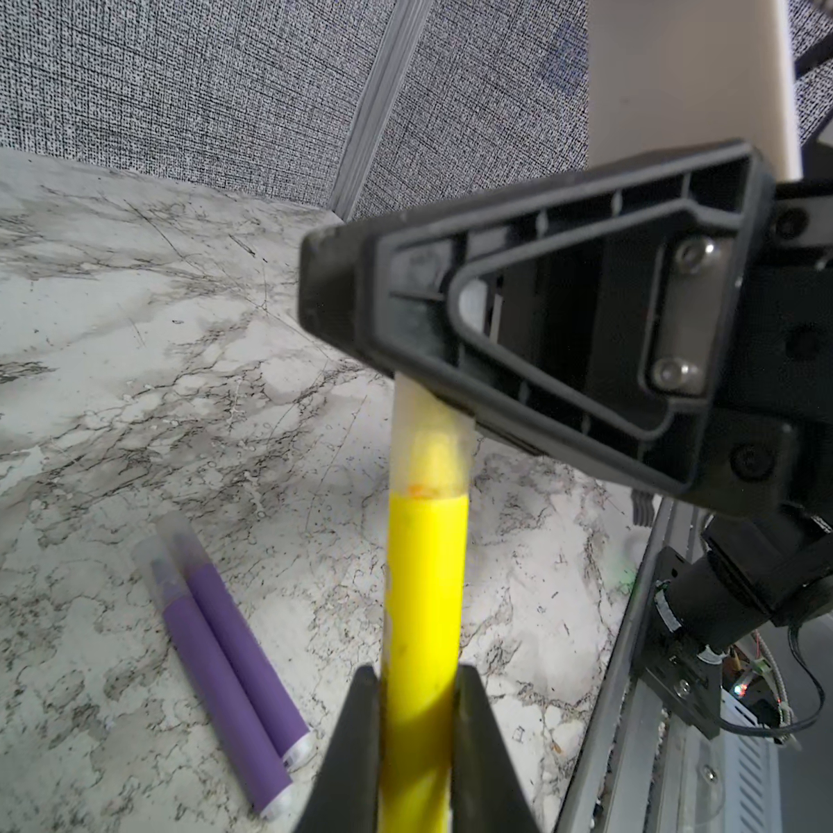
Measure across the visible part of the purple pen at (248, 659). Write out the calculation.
Physical size ≈ 13.2 cm
Edge pixels: (170, 514), (303, 760)
Size in pixels = √((303 - 170)² + (760 - 514)²) = 280 px
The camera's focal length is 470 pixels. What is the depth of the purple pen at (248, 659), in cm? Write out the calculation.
Depth = focal length · physical size / size in pixels = 470 · 13.2 / 280 = 22.2 cm
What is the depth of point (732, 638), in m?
0.38
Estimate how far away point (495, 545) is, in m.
0.38
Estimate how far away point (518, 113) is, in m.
0.70
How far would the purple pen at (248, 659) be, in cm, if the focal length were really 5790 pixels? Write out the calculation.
Depth = focal length · physical size / size in pixels = 5790 · 13.2 / 280 = 273.0 cm
